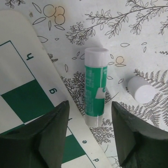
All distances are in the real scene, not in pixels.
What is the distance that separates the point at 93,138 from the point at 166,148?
142mm

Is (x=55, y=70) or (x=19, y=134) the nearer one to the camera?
(x=19, y=134)

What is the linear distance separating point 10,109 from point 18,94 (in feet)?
0.061

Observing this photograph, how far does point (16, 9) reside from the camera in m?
0.116

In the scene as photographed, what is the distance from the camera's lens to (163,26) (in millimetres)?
128

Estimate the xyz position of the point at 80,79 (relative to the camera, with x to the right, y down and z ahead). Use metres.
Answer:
(-0.003, -0.004, 0.143)

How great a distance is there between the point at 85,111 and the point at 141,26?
0.092 metres

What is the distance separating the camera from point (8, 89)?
0.141 metres

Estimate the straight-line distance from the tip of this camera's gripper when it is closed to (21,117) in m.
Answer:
0.070

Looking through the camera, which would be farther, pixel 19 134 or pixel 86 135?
pixel 86 135

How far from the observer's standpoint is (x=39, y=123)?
9.0cm

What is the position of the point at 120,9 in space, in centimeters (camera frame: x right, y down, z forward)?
(3.0, -6.0, 12.1)

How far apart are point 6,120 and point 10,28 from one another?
0.090 m

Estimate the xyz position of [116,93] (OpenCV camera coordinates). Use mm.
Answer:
(34, 10, 153)

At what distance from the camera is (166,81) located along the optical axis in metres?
0.151

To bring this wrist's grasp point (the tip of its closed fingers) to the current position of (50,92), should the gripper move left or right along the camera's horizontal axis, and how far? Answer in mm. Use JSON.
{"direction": "left", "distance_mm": 37}

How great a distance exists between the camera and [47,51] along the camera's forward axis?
0.130m

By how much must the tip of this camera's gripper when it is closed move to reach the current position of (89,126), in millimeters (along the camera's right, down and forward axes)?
(1, 23, 3)

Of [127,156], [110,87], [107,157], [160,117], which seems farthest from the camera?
[107,157]

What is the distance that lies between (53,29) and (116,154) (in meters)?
0.106

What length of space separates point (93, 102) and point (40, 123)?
58mm

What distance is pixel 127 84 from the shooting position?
5.84 inches

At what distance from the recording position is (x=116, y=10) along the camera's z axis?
12.1cm

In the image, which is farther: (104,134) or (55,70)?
(104,134)

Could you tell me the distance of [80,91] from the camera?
148mm

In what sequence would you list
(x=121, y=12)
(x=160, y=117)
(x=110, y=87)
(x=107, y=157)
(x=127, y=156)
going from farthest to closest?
(x=107, y=157) > (x=160, y=117) > (x=110, y=87) > (x=121, y=12) > (x=127, y=156)

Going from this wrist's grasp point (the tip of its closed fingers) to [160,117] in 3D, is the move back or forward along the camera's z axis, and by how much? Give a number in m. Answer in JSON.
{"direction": "forward", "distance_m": 0.021}
